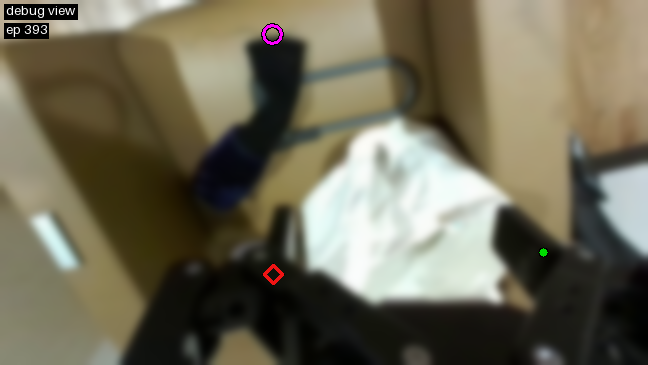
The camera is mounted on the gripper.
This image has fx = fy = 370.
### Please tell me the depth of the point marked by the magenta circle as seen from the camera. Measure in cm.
63.5 centimetres

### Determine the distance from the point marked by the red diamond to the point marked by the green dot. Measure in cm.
9.1 centimetres

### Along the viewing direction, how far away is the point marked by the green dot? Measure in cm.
12.6 centimetres

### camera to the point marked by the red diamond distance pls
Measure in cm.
10.6 centimetres

